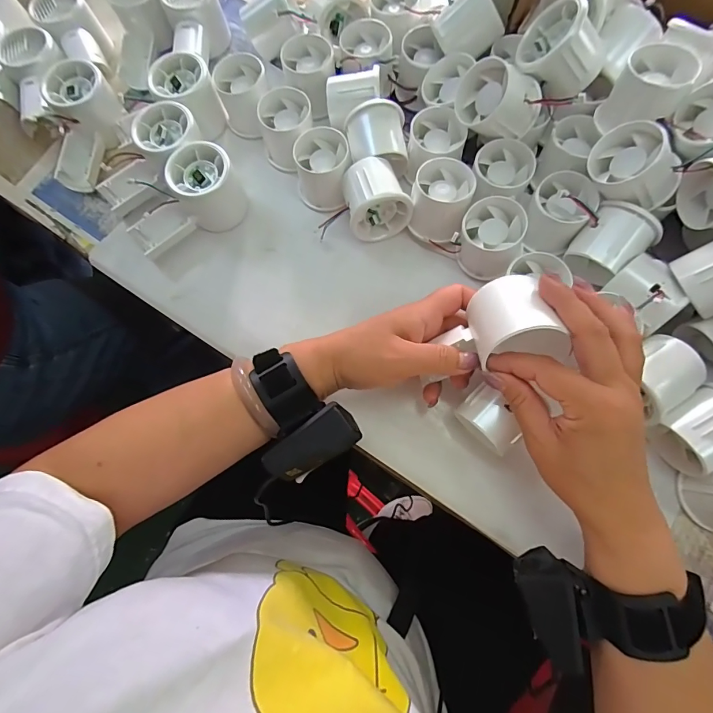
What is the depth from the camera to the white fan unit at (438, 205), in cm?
36.8
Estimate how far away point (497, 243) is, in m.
0.329
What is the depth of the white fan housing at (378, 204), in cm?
37.0
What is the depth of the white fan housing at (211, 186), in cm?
38.0
